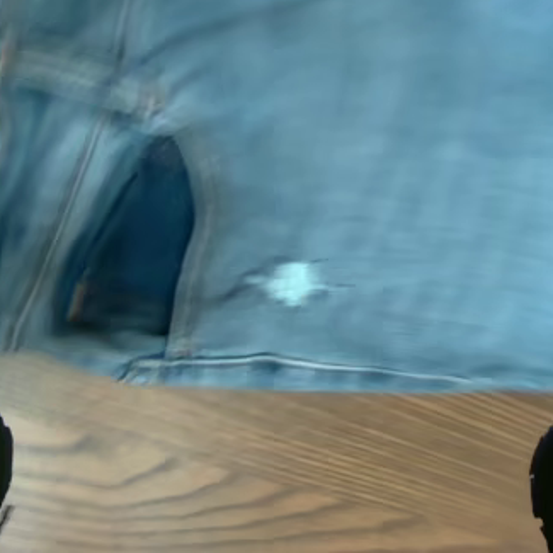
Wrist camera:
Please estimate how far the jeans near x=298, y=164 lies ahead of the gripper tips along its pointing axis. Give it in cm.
15 cm

